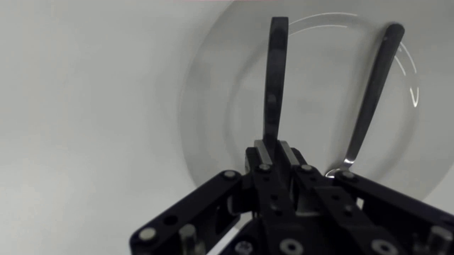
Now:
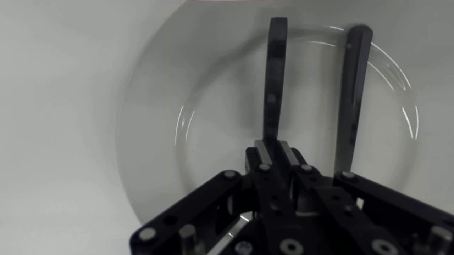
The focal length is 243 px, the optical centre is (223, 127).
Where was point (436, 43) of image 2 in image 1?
[446, 49]
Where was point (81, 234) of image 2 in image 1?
[112, 171]
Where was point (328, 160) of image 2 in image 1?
[347, 132]
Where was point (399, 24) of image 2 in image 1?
[423, 29]
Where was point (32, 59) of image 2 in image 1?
out of view
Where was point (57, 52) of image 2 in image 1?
out of view
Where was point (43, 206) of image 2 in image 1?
[82, 139]
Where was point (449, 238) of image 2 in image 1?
on the gripper
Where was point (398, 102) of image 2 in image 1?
[409, 92]
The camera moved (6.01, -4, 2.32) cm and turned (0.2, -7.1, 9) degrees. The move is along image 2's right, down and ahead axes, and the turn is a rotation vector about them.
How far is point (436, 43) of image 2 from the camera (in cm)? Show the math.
In image 1: (446, 49)
Lens distortion: small
Without the rotation = (446, 49) rotated by (-0.2, 7.1, -9) degrees = (490, -1)
Disparity in x = 490 - 436 = 54 px
Pixels from centre = 490 - 223 = 267 px
Depth = (focal length * move right - pixels from centre * move ahead) / disparity = (243 * 6.01 - 267 * 2.32) / 54 = (1460.43 - 619.44) / 54 = 840.99 / 54 = 15.6 cm
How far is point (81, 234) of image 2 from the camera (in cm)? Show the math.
In image 1: (112, 171)
Lens distortion: small
Without the rotation = (112, 171) rotated by (-0.2, 7.1, -9) degrees = (154, 184)
Disparity in x = 154 - 81 = 73 px
Pixels from centre = 154 - 223 = -69 px
Depth = (focal length * move right - pixels from centre * move ahead) / disparity = (243 * 6.01 - (-69) * 2.32) / 73 = (1460.43 - (-160.08)) / 73 = 1620.51 / 73 = 22.2 cm
